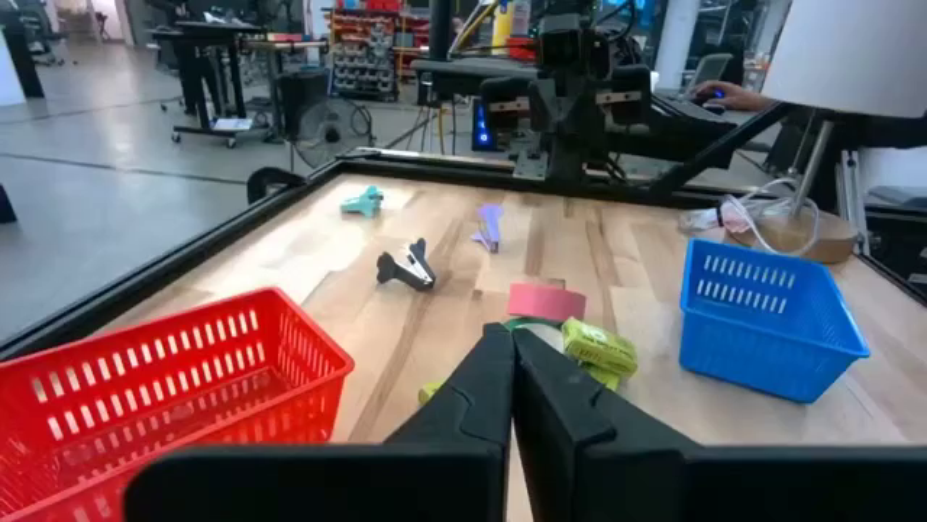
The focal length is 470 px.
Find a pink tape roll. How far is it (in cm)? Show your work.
Pixel: (548, 303)
Edges: (510, 298), (585, 308)
Apparent size = √((585 - 510)² + (308 - 298)²) = 76 px
Real size ≈ 5.8 cm
Depth = focal length × real size / apparent size = 470 × 5.8 / 76 = 35.9 cm
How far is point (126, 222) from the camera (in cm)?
229.9
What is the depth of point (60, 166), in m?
2.953
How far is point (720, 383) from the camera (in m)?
0.359
